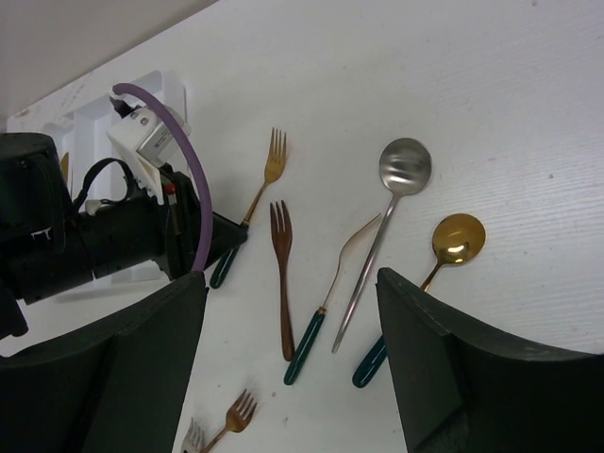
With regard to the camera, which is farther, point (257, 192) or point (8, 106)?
point (8, 106)

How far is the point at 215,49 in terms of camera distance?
477 millimetres

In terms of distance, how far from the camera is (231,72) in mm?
460

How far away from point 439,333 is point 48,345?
0.275 ft

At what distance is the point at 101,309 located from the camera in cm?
51.1

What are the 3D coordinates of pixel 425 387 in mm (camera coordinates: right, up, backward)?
(30, -39, -91)

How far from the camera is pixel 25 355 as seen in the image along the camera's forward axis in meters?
0.07

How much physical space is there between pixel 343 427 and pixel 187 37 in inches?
20.14

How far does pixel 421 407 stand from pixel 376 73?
35.0 cm

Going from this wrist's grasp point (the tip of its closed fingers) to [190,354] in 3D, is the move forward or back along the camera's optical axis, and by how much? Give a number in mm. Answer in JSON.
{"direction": "back", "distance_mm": 22}

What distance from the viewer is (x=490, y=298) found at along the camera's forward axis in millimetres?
305

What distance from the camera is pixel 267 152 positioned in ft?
1.38

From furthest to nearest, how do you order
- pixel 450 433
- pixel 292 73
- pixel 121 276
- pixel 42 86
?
pixel 42 86 > pixel 121 276 > pixel 292 73 > pixel 450 433

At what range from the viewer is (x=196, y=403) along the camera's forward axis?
0.42 metres

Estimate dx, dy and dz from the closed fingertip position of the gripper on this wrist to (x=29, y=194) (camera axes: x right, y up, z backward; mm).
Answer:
(-173, 41, -91)

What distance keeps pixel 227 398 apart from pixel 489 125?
1.236ft

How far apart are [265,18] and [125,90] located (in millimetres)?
246

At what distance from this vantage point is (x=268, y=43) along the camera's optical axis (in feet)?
1.45

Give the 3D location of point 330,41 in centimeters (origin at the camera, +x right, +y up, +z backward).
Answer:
(2.9, 20.5, -40.4)

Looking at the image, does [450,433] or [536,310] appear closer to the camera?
[450,433]

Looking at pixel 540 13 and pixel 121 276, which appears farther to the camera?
pixel 121 276

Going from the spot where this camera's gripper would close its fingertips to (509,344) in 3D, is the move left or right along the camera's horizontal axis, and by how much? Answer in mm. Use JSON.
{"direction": "right", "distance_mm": 45}

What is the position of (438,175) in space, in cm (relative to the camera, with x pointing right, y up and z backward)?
(12.2, 4.9, -33.6)

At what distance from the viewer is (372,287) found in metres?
0.35

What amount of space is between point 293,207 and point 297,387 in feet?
0.60

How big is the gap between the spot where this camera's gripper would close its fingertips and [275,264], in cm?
25.2

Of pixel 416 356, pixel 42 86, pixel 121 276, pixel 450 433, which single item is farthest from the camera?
pixel 42 86
